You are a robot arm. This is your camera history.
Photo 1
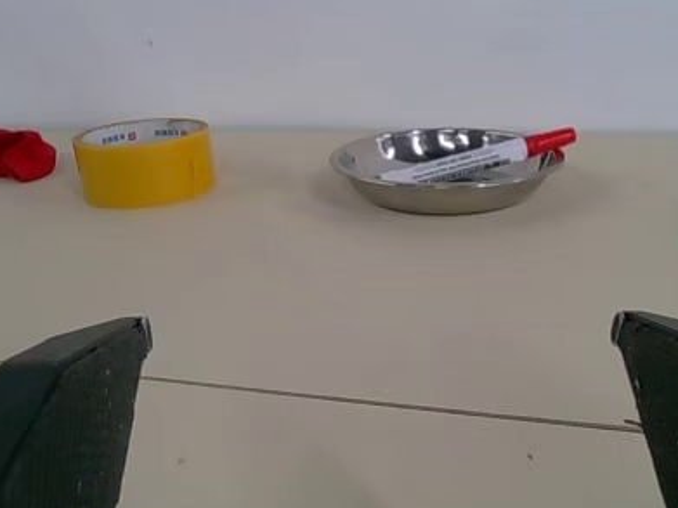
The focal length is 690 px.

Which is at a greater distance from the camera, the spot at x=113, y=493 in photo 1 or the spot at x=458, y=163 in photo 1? The spot at x=458, y=163 in photo 1 is deeper.
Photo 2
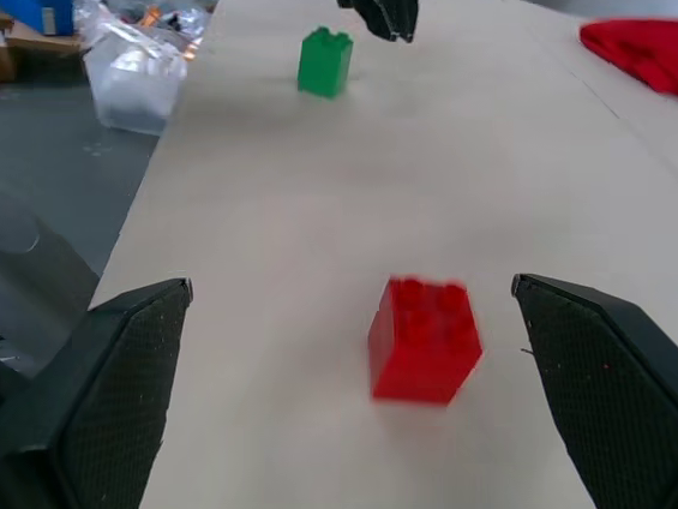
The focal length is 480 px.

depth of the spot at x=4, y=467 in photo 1 Maybe 6.0 centimetres.
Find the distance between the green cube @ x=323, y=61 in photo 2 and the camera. I'd say 34.6 centimetres.
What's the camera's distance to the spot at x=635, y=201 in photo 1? 43.9 centimetres.
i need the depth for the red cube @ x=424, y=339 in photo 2 Roughly 16.2 centimetres.
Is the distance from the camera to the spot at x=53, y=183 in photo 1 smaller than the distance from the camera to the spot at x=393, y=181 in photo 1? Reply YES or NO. NO
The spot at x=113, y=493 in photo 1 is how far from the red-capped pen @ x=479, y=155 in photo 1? Around 41.2 centimetres, point to point.
